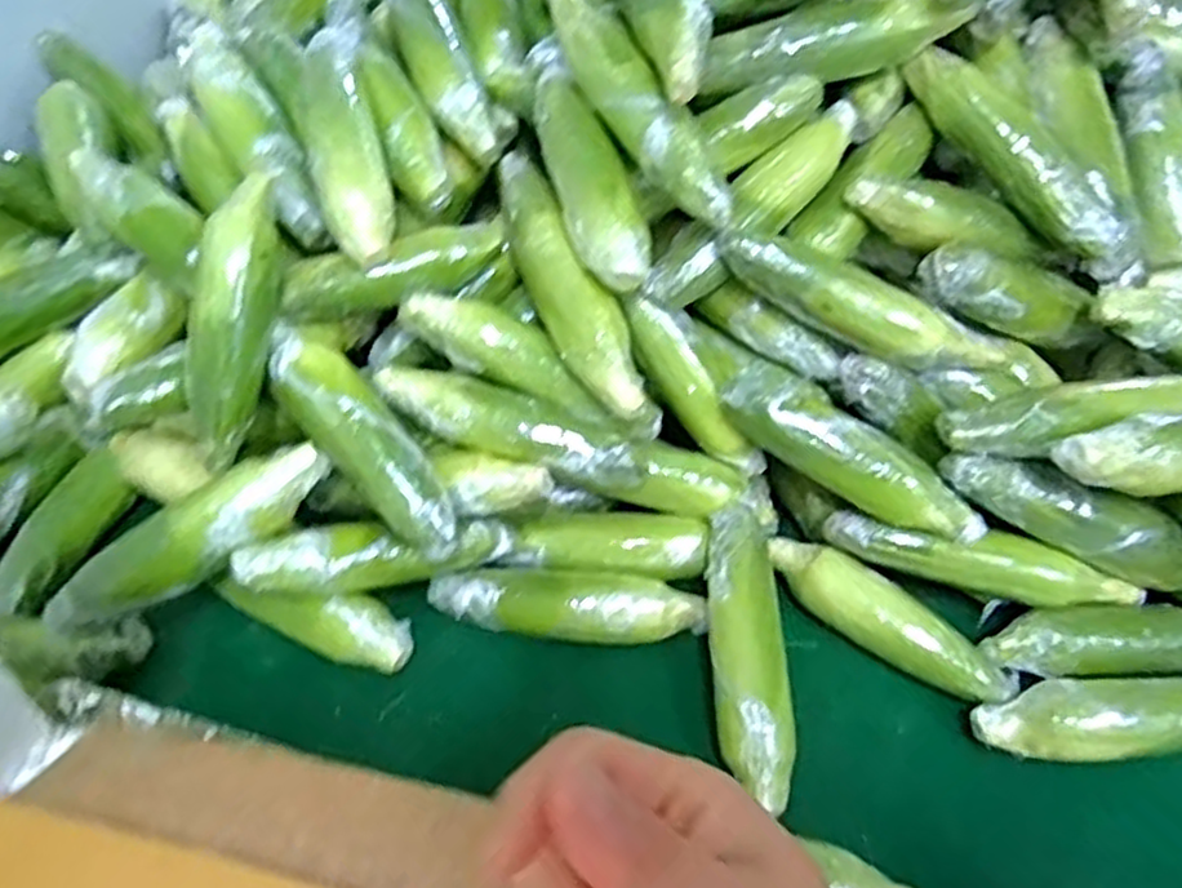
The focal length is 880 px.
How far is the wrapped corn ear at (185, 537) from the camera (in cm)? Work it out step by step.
Opposite edges: (53, 628), (324, 454)
Real span ~ 23.1 cm
Apparent span = sqrt((324 - 53)**2 + (628 - 454)**2) = 322 px
Distance from the camera = focal length * real span / apparent span = 880 * 23.1 / 322 = 63.1 cm
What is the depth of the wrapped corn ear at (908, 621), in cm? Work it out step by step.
Opposite edges: (769, 542), (1006, 700)
Real span ~ 22.5 cm
Apparent span = sqrt((1006 - 769)**2 + (700 - 542)**2) = 285 px
Distance from the camera = focal length * real span / apparent span = 880 * 22.5 / 285 = 69.5 cm
